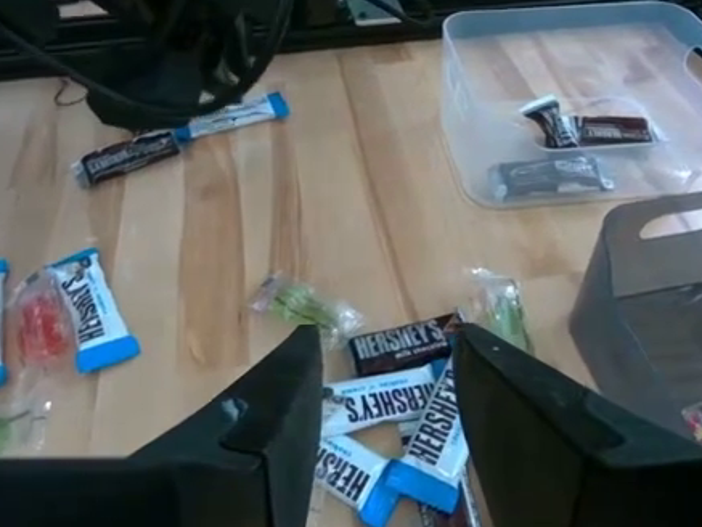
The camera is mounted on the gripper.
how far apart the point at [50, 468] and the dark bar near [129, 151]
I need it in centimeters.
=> About 41.1cm apart.
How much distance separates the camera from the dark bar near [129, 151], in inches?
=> Roughly 15.9in from the viewpoint.
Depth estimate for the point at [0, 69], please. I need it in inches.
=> Close to 18.6in.
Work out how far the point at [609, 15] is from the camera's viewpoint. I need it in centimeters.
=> I'd estimate 49.9cm.
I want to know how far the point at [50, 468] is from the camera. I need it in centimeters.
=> Looks like 3.4cm.
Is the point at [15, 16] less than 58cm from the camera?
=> Yes.
